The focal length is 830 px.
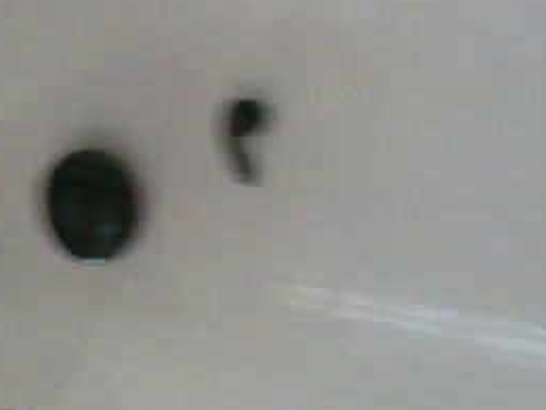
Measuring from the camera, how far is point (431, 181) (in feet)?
0.902

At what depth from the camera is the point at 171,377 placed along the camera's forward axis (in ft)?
1.169

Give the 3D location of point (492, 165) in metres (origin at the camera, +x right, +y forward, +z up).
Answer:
(0.065, 0.264, 0.013)

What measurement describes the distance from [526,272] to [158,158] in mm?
141

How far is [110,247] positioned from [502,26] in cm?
17.1

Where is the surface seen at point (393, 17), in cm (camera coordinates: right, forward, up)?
(3.7, 26.6, 5.9)

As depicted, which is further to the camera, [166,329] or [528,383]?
[166,329]

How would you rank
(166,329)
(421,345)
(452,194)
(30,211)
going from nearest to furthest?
(452,194) → (421,345) → (166,329) → (30,211)

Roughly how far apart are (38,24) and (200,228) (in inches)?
4.49

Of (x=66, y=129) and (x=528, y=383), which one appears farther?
(x=66, y=129)

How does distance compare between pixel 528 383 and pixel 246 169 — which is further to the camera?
pixel 246 169

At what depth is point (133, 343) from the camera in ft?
1.192

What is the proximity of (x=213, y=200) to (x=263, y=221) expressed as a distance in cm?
2.3

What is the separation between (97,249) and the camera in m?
0.335

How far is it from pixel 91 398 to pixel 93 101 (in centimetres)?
14.4

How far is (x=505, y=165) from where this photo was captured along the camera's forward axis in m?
0.262

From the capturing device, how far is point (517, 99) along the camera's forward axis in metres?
0.255

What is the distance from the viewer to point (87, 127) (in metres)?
0.344

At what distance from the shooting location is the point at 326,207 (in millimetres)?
297

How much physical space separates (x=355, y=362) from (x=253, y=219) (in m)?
0.063

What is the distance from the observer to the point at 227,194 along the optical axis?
31.6 centimetres

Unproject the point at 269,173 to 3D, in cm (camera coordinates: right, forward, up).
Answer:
(-0.2, 30.4, 1.2)

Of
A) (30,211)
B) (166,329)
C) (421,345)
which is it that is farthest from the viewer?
(30,211)
